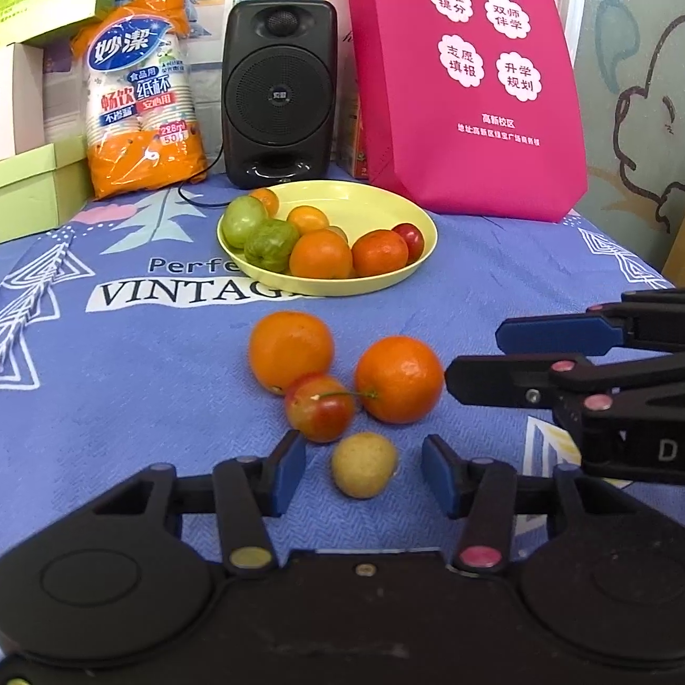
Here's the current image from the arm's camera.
Would the black speaker need a longer hook than the red-yellow fruit @ (321, 409) to pull it in to the camera? -> Yes
Towing the small yellow-brown fruit @ (364, 464) and the black speaker away from the lens together, is the small yellow-brown fruit @ (364, 464) the trailing one? -> Yes
